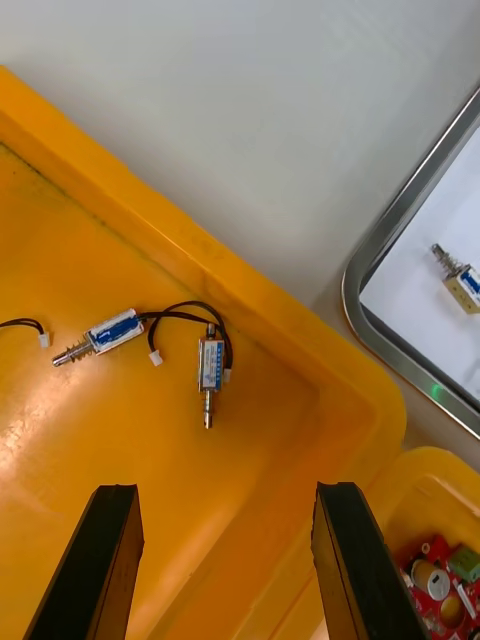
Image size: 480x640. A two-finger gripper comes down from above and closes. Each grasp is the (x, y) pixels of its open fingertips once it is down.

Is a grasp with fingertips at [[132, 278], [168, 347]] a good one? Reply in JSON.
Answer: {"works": false, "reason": "slips"}

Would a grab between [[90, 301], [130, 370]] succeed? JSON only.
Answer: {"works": true}

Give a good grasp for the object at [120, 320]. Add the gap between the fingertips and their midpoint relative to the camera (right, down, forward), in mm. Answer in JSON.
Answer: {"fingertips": [[85, 312], [115, 369]], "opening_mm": 38, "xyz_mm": [-76, 18, 230]}

